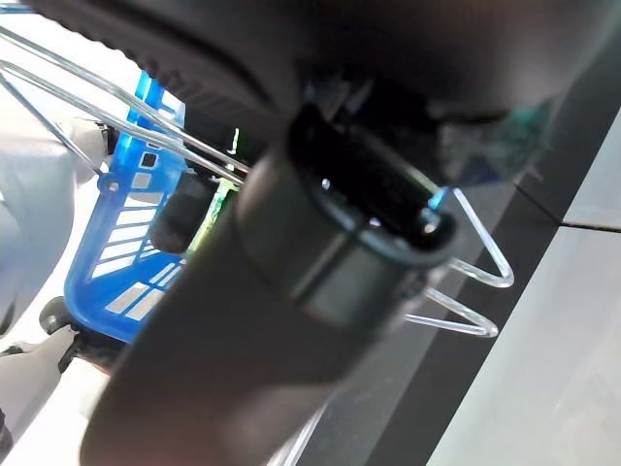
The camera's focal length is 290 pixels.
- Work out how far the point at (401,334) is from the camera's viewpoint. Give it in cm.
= 48.8
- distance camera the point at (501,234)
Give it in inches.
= 20.2
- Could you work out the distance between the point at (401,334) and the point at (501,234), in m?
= 0.252
